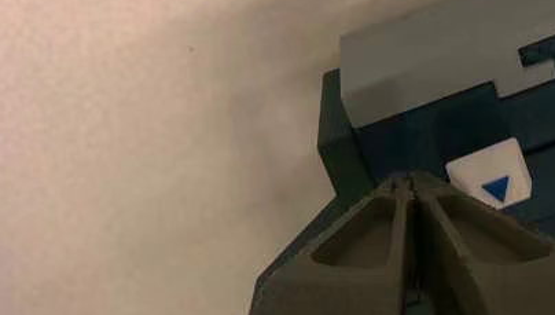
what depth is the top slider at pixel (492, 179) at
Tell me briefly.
5.5 in, roughly.
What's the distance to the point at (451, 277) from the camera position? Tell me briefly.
Estimated at 3.9 in.
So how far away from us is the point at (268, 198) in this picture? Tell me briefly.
I'd say 9.9 in.
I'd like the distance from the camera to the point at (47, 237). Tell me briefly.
Its depth is about 10.5 in.
